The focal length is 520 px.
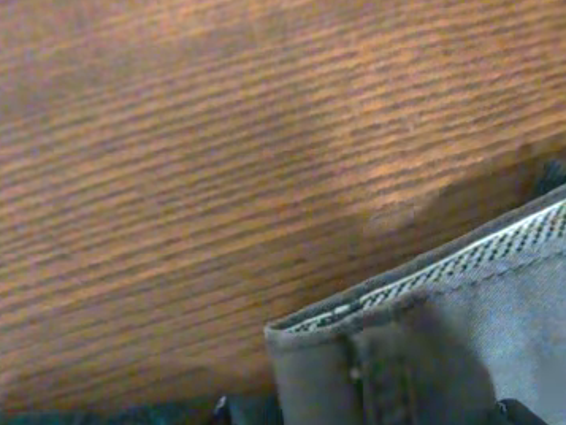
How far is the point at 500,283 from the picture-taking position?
95 millimetres

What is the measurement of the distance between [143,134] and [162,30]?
2.5 centimetres

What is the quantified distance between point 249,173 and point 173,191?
18 millimetres

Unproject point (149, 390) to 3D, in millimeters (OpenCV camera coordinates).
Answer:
(-28, 38, 113)

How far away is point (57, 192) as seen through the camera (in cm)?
12.3

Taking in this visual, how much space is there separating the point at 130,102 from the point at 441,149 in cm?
7.2

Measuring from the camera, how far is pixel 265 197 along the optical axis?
119 mm

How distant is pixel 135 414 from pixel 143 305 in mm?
23

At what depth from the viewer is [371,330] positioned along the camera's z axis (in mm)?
97

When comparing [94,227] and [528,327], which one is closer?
[528,327]

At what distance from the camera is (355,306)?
98 millimetres

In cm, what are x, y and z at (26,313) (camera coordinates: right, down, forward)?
(-5.5, 2.2, 11.9)

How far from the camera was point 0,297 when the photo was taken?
12.0cm

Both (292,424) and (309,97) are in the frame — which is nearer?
(292,424)

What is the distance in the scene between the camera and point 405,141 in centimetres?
11.7

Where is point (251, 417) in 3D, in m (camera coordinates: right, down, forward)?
(-0.006, 0.040, 0.101)

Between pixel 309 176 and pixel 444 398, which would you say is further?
pixel 309 176

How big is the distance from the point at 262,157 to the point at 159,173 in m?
0.02

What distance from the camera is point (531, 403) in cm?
9.2

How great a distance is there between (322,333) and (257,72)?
6.3 cm

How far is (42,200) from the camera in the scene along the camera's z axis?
12.3 cm
